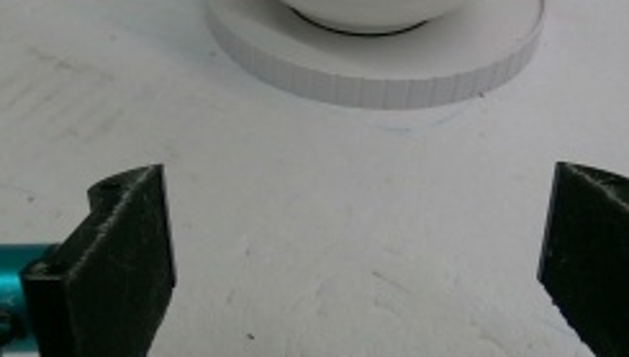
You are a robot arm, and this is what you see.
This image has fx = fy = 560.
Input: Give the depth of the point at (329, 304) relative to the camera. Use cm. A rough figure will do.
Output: 17 cm.
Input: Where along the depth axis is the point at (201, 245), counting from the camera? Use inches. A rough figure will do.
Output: 7 in.
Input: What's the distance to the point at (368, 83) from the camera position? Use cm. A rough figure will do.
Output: 23 cm.
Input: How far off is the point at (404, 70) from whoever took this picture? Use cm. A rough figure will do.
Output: 24 cm.
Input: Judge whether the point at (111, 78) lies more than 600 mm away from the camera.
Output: No.
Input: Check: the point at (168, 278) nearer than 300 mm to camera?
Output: Yes.
